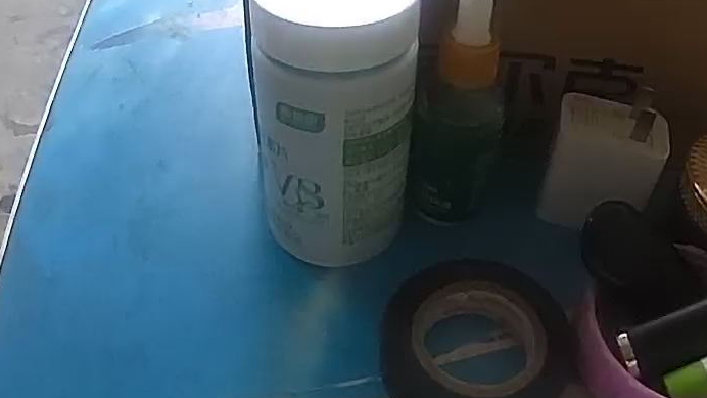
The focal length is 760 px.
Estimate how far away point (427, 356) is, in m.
0.249
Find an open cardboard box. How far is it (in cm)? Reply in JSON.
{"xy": [681, 10], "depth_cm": 25.5}
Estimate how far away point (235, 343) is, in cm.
27.0
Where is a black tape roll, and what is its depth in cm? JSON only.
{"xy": [472, 353], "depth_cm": 25.9}
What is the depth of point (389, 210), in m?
0.274
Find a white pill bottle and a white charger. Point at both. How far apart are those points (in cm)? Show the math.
White pill bottle: pixel (336, 113), depth ≈ 22.9 cm
White charger: pixel (605, 159), depth ≈ 27.0 cm
Difference in the image plane ≈ 10.2 cm
Depth difference = 27.0 - 22.9 = 4.1 cm
Distance = √(difference in the image plane² + depth difference²) = √(10.2² + 4.1²) = 11.0 cm
